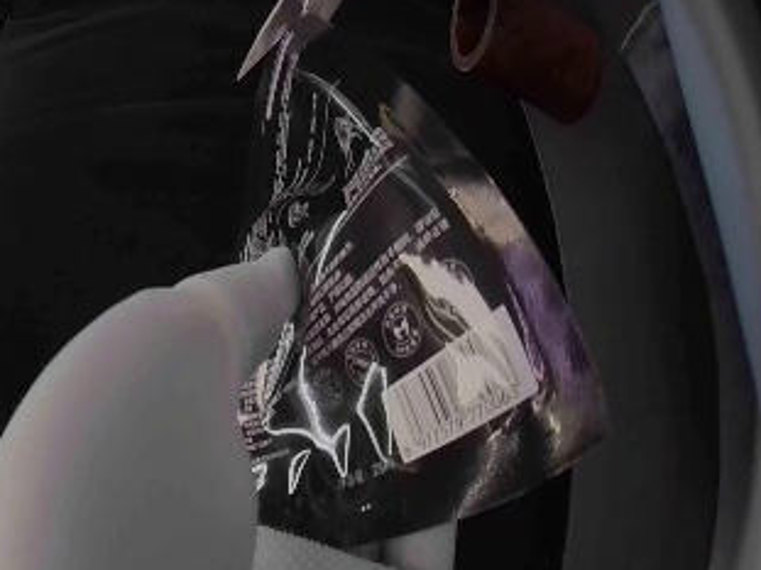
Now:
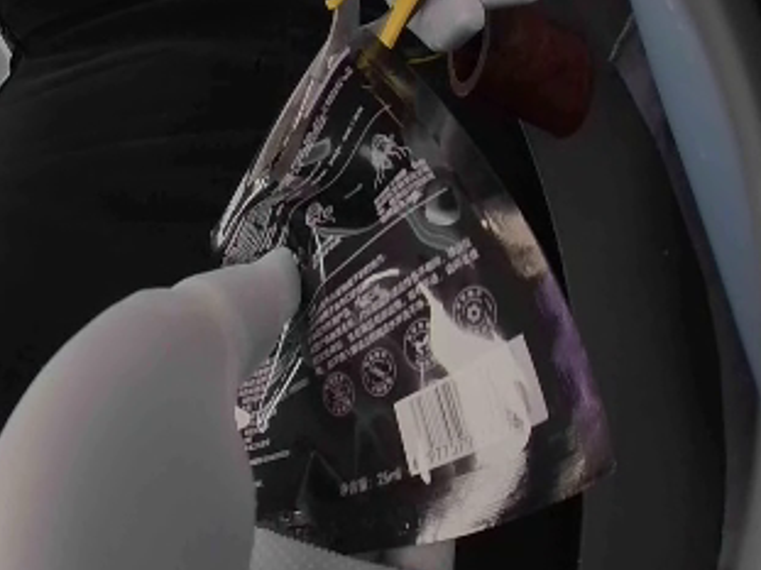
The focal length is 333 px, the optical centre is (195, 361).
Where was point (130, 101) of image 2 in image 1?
[119, 64]
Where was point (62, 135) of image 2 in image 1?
[48, 99]
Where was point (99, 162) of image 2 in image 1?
[86, 127]
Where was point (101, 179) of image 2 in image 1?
[88, 145]
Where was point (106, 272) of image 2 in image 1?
[93, 241]
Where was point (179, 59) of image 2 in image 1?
[171, 22]
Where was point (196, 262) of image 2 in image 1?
[186, 232]
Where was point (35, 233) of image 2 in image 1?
[20, 201]
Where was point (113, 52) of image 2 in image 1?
[102, 14]
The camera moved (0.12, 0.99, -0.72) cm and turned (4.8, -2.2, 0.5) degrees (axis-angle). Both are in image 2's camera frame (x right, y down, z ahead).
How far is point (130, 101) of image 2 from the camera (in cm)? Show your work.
Same point in image 1: (119, 64)
Lens distortion: too large to triangulate
Depth by eye: about 82.1 cm
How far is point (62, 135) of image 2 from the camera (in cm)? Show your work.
Same point in image 1: (48, 99)
Lens distortion: too large to triangulate
Depth by eye: about 87.5 cm
